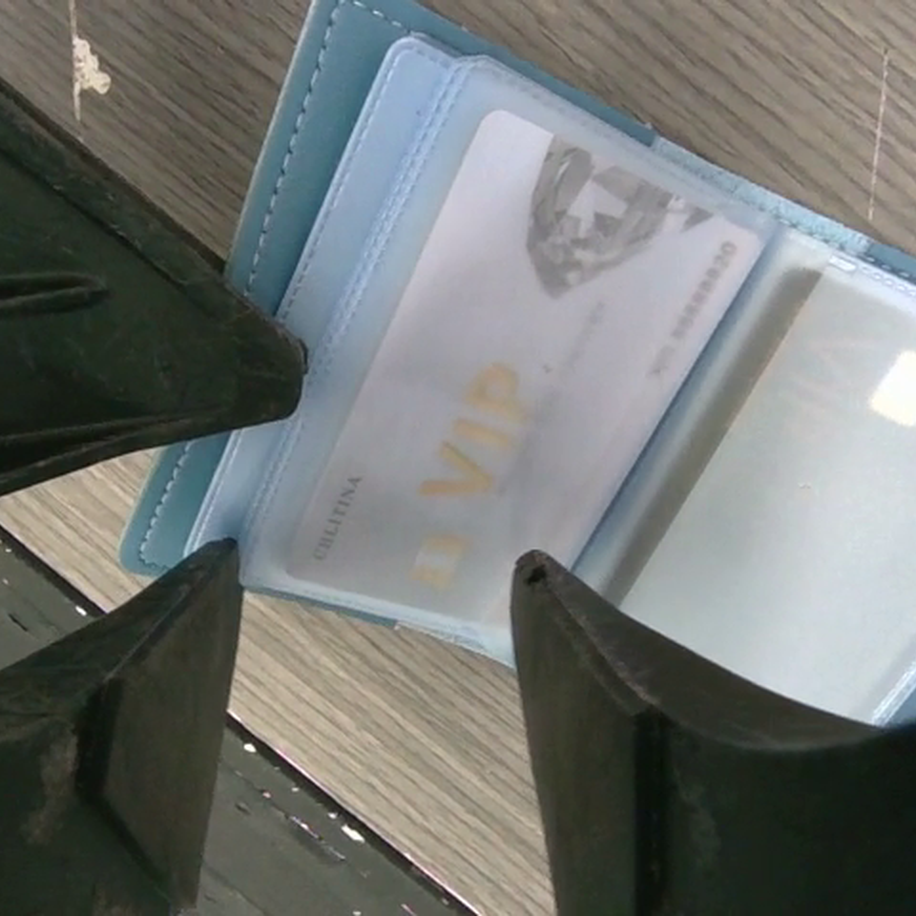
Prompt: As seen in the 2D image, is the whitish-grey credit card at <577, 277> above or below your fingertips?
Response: above

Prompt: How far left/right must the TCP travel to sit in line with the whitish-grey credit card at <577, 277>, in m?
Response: right 0.033 m

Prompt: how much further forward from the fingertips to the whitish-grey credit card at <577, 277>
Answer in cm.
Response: 2.5 cm

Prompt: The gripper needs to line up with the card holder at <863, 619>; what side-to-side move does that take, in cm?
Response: right 9.4 cm

